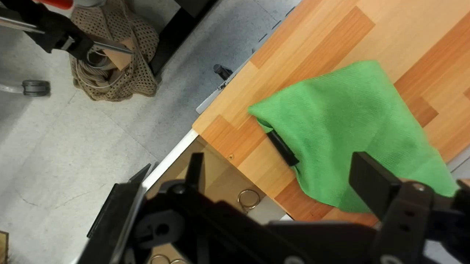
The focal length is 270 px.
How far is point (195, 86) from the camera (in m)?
0.909
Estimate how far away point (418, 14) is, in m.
0.287
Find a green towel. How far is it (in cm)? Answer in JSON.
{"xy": [338, 114], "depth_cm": 29.4}
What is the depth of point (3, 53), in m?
0.975
